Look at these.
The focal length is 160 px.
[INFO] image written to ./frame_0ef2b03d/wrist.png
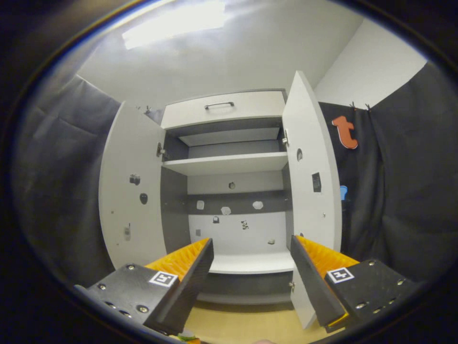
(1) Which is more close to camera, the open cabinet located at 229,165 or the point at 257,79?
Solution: The open cabinet located at 229,165 is closer to the camera.
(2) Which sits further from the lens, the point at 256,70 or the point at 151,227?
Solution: It would be the point at 256,70.
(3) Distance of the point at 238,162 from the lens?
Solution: It's roughly 53.6 cm from the lens.
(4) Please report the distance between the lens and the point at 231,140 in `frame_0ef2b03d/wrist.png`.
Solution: The camera is 73.3 cm from the point at 231,140 in `frame_0ef2b03d/wrist.png`.
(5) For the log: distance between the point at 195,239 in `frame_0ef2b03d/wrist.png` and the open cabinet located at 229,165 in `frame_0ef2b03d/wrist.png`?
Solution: About 49.5 cm.
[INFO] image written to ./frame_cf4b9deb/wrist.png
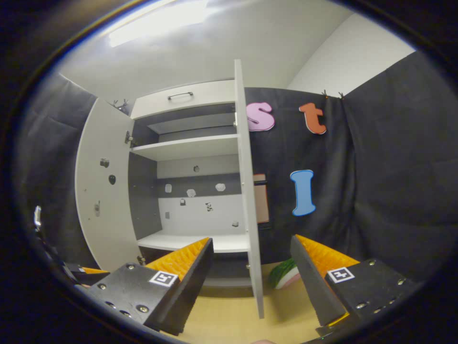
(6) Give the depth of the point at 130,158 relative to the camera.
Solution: Depth: 54.9 cm.
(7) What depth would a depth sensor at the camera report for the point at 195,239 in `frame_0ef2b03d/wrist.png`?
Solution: The point at 195,239 in `frame_0ef2b03d/wrist.png` sits about 72.9 cm away.
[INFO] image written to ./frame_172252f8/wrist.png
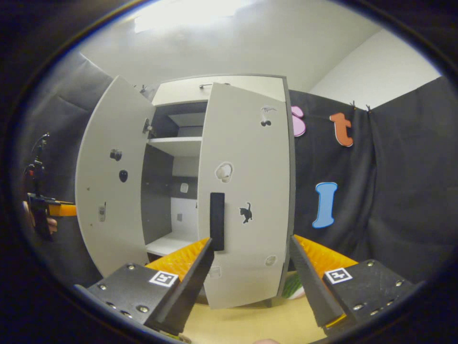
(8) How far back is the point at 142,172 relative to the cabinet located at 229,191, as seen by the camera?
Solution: My estimate is 10.0 cm.
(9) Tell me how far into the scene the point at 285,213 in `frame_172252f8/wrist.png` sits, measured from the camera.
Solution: Depth: 40.2 cm.
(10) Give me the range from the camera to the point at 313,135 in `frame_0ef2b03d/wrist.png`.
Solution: Looks like 24.9 cm.
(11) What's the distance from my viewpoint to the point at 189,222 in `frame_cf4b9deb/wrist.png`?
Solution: 77.6 cm from the camera.
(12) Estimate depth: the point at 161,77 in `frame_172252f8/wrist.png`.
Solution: About 171.9 cm from the camera.
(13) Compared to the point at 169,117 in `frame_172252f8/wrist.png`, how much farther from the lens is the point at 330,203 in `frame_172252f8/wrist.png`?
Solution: My estimate is 13.9 cm.
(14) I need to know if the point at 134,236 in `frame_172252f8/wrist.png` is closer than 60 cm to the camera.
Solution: Yes
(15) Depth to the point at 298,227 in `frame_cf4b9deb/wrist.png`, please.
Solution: Looks like 82.3 cm.
